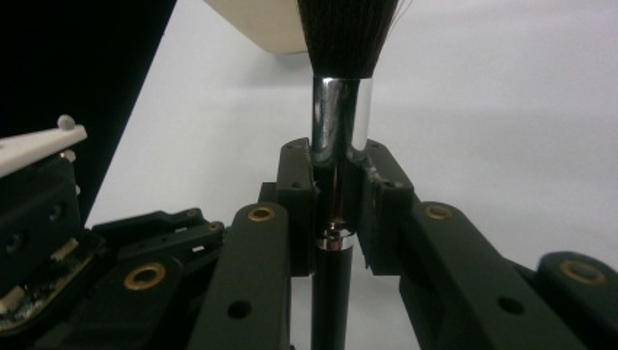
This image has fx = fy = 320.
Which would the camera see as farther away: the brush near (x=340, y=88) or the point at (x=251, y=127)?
point at (x=251, y=127)
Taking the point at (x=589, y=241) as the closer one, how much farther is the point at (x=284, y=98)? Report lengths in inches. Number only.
5.3
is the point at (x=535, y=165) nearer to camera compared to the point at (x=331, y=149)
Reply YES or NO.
NO
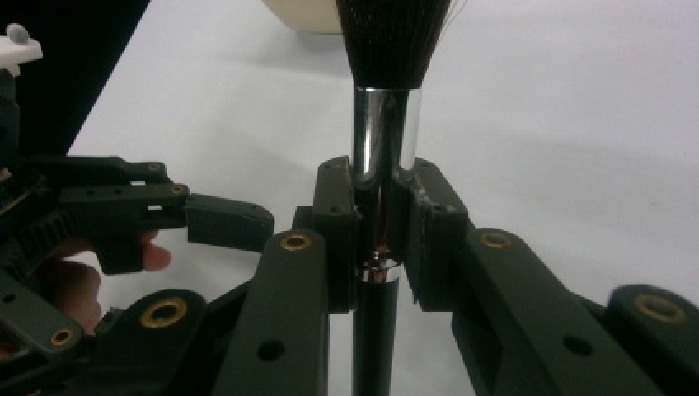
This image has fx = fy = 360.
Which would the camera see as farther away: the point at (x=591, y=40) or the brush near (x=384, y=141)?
point at (x=591, y=40)
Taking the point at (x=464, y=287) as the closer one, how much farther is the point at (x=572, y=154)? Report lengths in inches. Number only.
3.0
